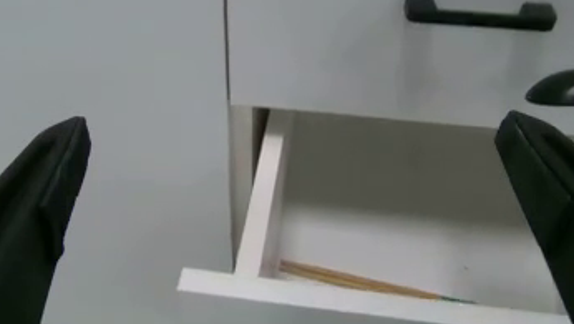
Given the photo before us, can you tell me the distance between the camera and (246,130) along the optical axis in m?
0.494

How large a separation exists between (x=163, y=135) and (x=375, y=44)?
0.682 feet

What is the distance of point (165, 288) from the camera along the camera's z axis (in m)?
0.650

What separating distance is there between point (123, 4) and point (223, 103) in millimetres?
115

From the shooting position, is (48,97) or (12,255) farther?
(48,97)

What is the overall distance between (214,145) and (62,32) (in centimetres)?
16.2

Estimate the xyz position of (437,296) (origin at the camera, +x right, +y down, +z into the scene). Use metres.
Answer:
(0.146, 0.132, 0.541)

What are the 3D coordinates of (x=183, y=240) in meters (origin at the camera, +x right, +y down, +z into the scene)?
(-0.115, 0.085, 0.590)

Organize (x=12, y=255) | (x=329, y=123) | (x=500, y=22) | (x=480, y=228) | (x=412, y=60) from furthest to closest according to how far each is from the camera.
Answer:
(x=329, y=123), (x=480, y=228), (x=412, y=60), (x=500, y=22), (x=12, y=255)

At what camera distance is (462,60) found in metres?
0.427

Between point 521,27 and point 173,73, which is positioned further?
point 173,73

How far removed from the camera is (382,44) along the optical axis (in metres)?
0.423

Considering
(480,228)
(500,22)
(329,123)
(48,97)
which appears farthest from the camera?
(329,123)

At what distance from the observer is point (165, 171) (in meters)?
0.527

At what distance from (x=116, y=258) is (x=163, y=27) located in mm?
310

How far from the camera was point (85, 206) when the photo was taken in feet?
1.877

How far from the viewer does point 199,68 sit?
45.0 cm

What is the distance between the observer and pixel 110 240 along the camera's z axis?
0.603 m

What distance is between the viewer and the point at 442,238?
1.968 ft

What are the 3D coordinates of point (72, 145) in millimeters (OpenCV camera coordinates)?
(-47, -4, 117)

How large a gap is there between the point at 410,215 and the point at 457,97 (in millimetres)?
205

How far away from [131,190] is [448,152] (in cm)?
38.8
